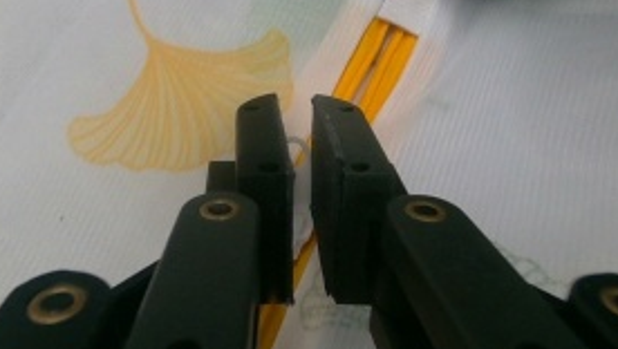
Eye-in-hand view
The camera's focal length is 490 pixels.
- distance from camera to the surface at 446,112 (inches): 4.7
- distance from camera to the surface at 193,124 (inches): 4.3
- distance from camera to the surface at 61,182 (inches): 4.0
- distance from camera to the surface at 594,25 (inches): 5.0
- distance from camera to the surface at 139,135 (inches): 4.2
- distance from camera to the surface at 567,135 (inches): 4.7
